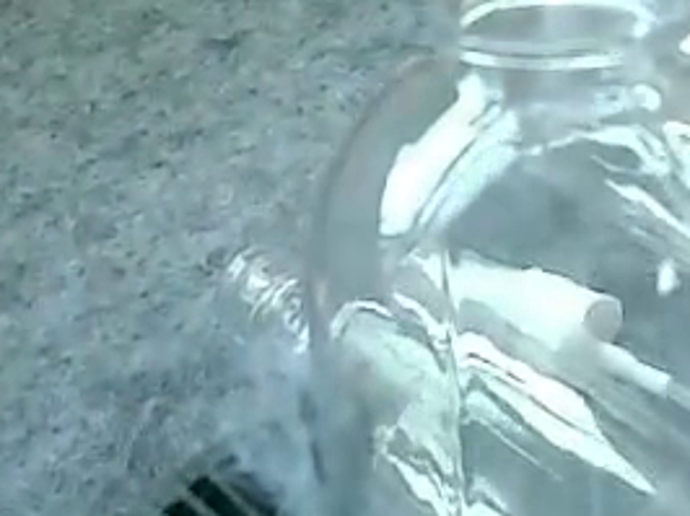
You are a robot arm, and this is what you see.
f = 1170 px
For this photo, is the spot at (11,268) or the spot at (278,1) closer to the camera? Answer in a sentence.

Of the spot at (11,268) and the spot at (278,1), the shallower in depth is the spot at (11,268).

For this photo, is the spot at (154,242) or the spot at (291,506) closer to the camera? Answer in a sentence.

Of the spot at (154,242) and the spot at (291,506), the shallower in depth is the spot at (291,506).

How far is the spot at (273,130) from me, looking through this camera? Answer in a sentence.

In camera coordinates, the spot at (273,130) has a depth of 275 millimeters.

